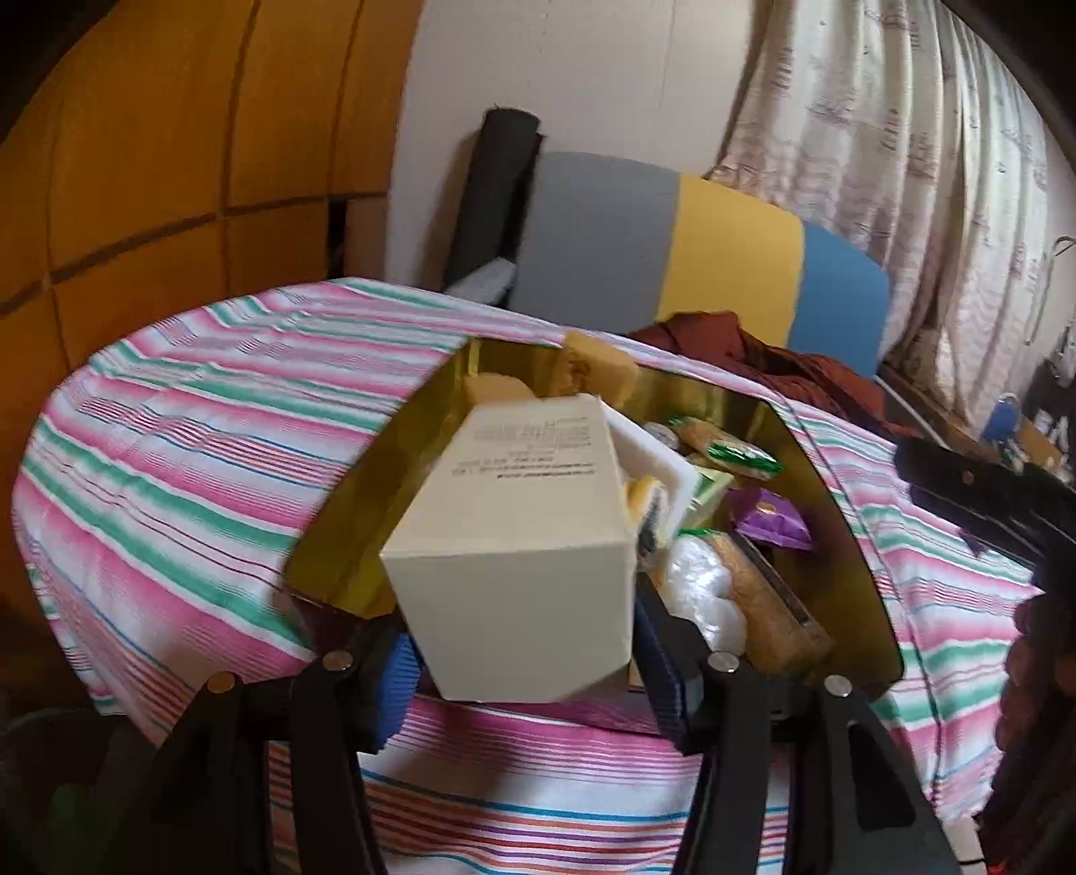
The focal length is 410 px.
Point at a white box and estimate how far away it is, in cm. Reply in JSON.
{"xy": [510, 560], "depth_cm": 7.7}
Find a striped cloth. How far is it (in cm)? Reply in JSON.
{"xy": [177, 466], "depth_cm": 22.6}
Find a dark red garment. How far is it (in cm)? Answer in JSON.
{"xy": [711, 338], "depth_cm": 62.3}
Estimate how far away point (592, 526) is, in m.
0.08
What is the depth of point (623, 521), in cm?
8.0
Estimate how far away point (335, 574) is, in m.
0.17
